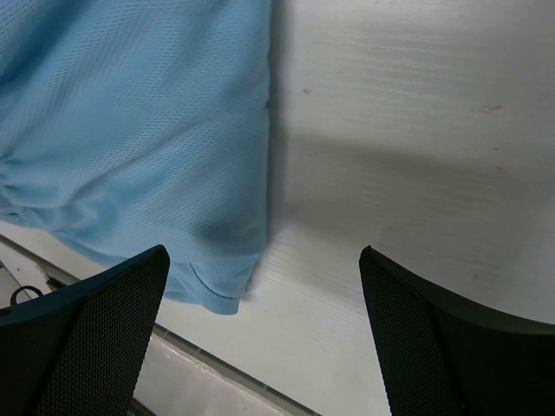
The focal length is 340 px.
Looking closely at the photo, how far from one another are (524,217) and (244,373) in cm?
31.9

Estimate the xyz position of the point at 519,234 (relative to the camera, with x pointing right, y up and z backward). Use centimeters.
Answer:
(8.8, -0.8, -12.2)

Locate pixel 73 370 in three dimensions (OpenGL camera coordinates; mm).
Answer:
(-49, -38, -80)

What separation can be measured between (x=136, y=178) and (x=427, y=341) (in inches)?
5.57

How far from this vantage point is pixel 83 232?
0.211 meters

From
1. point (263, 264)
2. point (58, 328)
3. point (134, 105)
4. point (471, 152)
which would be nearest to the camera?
point (58, 328)

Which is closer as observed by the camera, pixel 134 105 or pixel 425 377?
pixel 425 377

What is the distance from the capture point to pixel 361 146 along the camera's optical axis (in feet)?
0.437

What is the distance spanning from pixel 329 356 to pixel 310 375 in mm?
47

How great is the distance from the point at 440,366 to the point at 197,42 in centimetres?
12.3

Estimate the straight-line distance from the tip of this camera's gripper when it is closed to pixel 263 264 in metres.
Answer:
0.070

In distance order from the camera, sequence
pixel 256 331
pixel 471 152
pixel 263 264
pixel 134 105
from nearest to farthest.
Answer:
pixel 471 152
pixel 134 105
pixel 263 264
pixel 256 331

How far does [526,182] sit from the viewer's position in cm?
11.0

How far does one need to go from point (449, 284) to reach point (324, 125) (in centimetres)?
9.0

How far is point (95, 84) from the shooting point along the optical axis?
0.139 meters

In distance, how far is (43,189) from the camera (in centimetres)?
18.2

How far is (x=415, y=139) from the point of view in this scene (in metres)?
0.121

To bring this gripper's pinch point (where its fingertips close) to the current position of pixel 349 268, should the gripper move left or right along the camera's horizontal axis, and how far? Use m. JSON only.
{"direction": "right", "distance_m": 0.044}

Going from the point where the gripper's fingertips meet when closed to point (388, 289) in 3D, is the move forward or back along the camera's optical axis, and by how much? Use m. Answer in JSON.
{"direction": "back", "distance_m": 0.039}

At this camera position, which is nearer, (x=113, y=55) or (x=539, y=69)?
(x=539, y=69)

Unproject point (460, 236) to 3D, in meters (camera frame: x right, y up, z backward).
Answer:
(0.073, -0.009, -0.134)

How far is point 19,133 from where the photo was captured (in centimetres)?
16.1

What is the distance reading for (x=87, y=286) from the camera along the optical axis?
0.095m

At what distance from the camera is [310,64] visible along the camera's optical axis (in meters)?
0.124

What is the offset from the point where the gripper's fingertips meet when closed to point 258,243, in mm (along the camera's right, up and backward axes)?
(-4, 0, -36)

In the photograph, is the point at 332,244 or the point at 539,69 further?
the point at 332,244

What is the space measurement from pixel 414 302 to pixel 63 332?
0.087 meters
